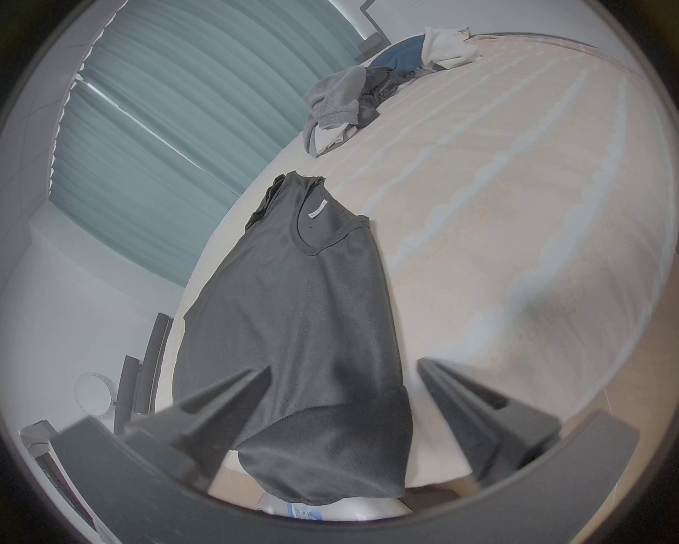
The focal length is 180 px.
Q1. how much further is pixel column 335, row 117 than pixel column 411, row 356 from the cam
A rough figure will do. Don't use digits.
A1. twenty centimetres

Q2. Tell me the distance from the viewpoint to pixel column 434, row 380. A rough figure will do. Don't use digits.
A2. seven centimetres

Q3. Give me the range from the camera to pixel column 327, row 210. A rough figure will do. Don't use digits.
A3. twenty-two centimetres

